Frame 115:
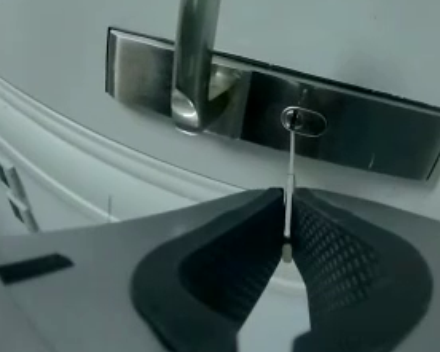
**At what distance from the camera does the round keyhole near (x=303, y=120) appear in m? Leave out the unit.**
0.178

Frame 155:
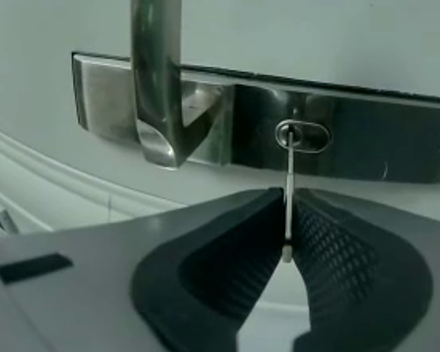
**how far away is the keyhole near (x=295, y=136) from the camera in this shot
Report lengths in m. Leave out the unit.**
0.158

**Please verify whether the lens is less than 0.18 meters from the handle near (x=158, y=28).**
Yep.

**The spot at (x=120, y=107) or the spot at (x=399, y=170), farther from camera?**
spot at (x=120, y=107)

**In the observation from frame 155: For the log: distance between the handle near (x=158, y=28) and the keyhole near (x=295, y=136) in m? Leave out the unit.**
0.109

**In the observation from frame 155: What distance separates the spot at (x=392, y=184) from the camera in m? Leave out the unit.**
0.167

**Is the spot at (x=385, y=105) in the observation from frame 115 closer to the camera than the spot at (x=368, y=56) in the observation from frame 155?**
Nope.

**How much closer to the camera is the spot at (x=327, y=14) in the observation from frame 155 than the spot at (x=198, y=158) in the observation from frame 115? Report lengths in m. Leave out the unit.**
0.144

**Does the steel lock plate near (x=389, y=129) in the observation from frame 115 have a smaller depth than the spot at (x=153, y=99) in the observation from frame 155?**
Nope.

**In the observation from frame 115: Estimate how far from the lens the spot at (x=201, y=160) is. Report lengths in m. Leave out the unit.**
0.255

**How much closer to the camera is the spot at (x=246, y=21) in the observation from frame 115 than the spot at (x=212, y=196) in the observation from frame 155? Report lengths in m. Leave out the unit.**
0.072

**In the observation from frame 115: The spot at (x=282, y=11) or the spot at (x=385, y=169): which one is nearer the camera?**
spot at (x=282, y=11)

